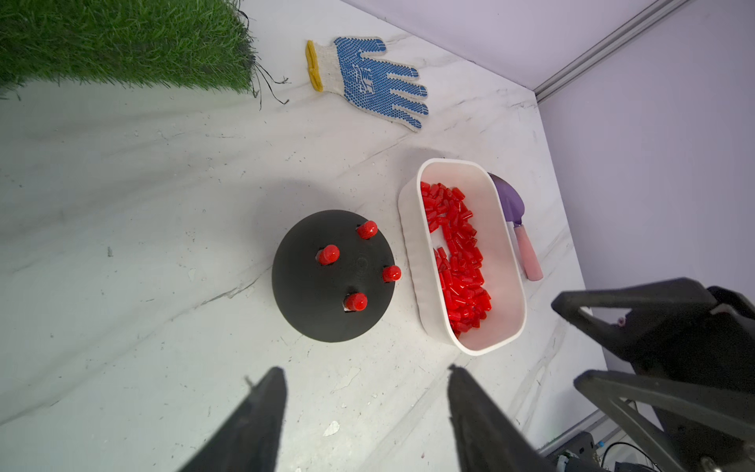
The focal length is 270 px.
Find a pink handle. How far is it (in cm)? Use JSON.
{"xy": [533, 271], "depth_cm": 49.4}
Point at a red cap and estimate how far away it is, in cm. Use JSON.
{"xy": [368, 230], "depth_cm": 21.7}
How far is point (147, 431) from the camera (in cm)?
21.8
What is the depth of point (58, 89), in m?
0.241
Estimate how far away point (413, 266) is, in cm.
36.6
